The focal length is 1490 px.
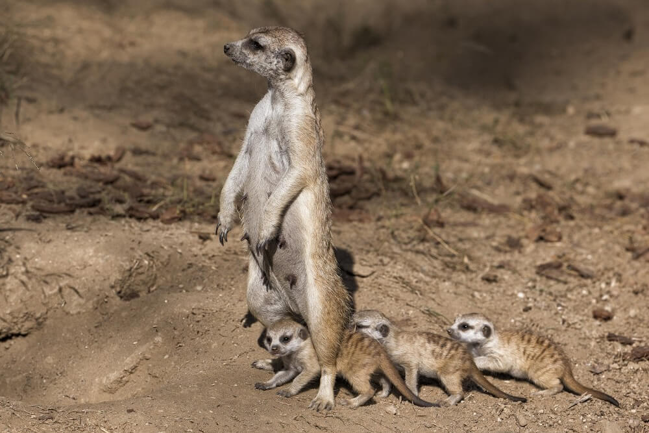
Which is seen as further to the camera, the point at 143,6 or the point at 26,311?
the point at 143,6

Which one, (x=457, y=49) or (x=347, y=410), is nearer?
(x=347, y=410)

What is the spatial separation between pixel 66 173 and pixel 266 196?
144 inches

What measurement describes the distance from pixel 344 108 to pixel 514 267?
15.3ft

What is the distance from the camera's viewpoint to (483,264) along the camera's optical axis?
10828 mm

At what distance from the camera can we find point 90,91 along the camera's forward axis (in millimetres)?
13273

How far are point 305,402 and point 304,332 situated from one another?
0.40m

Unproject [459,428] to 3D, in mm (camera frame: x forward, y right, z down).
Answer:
(7219, 653, 1026)

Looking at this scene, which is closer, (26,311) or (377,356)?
(377,356)

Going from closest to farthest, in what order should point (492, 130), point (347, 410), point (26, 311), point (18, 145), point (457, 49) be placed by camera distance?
point (347, 410) < point (26, 311) < point (18, 145) < point (492, 130) < point (457, 49)

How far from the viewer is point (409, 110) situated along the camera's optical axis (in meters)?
15.7

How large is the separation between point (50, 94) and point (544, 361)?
20.2 ft

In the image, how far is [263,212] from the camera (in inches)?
305

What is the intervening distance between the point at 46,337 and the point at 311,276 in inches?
89.6

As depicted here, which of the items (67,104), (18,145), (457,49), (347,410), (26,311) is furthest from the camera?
(457,49)

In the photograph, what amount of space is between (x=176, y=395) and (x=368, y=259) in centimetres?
310

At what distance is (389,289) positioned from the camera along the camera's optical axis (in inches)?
377

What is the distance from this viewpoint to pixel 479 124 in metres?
15.6

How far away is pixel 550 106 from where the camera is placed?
54.9 ft

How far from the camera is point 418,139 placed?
14.5 m

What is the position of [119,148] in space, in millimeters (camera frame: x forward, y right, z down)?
(12023, -1660, -551)

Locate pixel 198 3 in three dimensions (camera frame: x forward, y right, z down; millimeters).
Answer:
(16781, -1423, -2401)

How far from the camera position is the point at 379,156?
13641 millimetres
